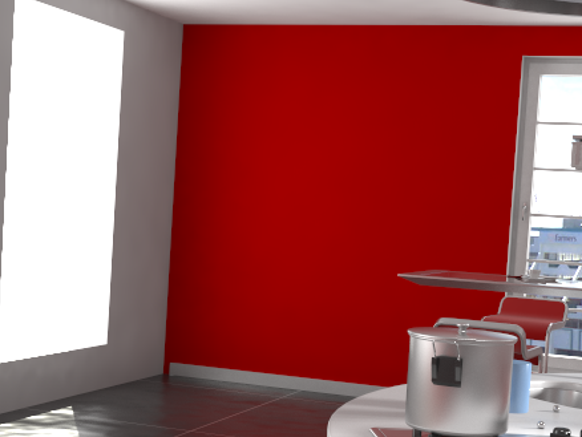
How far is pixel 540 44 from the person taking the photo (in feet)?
25.8

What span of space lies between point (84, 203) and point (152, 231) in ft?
2.15

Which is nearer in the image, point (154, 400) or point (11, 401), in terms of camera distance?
point (11, 401)

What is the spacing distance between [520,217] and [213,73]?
2458 mm

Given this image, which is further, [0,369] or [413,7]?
[413,7]

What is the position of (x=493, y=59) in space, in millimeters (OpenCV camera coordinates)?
(1357, -1066, 7971)

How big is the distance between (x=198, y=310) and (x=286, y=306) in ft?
2.27

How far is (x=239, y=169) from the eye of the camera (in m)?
8.59

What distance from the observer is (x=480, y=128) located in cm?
799

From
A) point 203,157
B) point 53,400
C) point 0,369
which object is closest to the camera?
point 0,369

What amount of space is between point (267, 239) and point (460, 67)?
1823 millimetres

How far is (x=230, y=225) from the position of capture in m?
8.61

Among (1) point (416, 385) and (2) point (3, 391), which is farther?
(2) point (3, 391)

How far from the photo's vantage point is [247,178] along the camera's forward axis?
8.56 metres

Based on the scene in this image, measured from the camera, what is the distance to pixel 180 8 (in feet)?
26.5

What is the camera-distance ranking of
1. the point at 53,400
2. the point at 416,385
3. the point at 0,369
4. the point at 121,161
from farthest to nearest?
the point at 121,161
the point at 53,400
the point at 0,369
the point at 416,385

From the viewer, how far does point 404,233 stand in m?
8.16

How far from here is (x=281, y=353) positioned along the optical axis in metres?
8.46

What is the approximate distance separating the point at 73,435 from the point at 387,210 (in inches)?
115

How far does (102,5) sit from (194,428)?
2.81m

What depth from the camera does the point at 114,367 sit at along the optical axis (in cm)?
805

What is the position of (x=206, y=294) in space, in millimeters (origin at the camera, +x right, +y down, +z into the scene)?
(-623, 560, 8663)

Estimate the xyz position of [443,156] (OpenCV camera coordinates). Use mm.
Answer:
(1037, -424, 8079)
